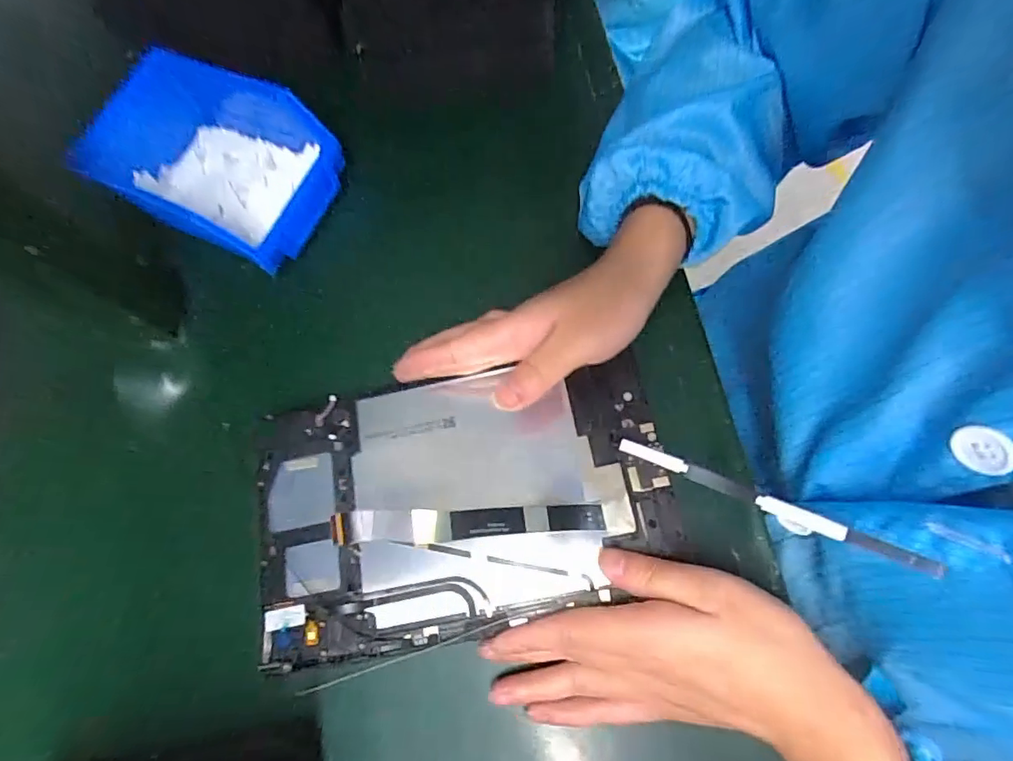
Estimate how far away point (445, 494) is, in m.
0.29
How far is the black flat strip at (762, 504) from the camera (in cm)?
23.7
